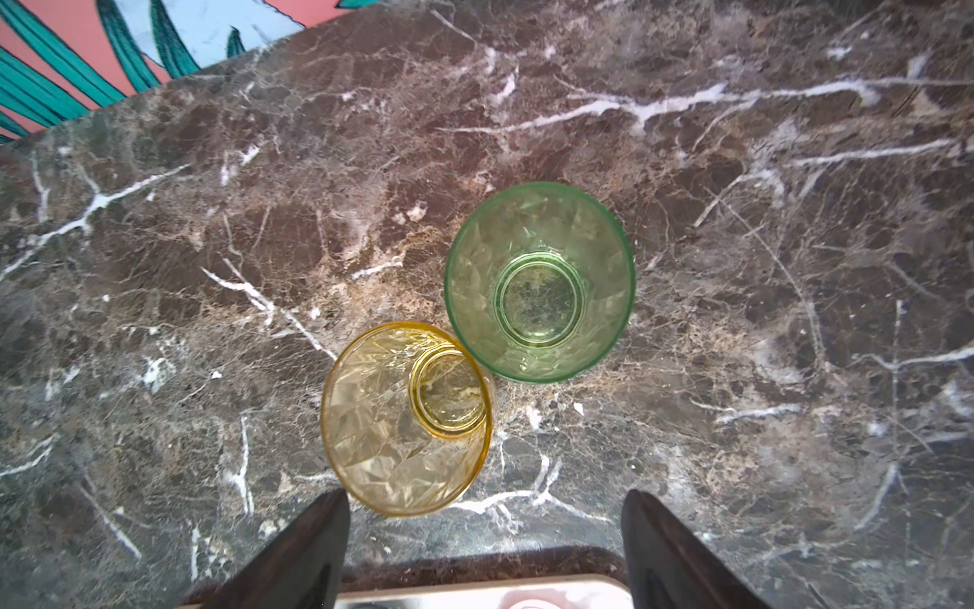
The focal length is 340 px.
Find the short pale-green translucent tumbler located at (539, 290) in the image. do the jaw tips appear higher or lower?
lower
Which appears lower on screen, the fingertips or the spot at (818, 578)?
the spot at (818, 578)
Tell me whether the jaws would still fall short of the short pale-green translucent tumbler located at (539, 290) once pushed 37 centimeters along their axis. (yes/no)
no
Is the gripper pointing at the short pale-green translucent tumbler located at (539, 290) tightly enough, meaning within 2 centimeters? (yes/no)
no
